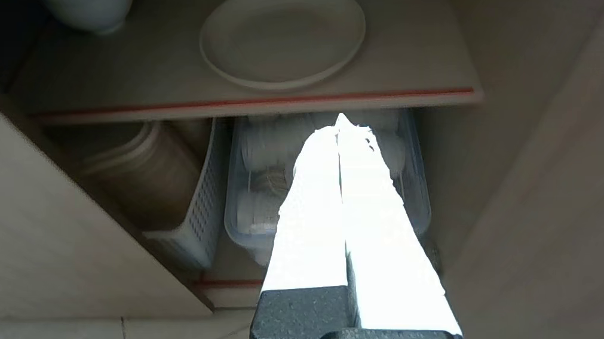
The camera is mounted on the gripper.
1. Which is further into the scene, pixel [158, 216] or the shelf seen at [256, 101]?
Pixel [158, 216] is further away.
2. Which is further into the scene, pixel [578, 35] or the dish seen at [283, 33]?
The dish seen at [283, 33] is further away.
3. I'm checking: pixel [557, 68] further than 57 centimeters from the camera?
Nope
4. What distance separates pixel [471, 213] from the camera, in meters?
About 0.461 meters from the camera.
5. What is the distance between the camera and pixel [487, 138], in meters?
About 0.401 meters from the camera.
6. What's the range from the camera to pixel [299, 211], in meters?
The camera is 0.089 meters from pixel [299, 211].
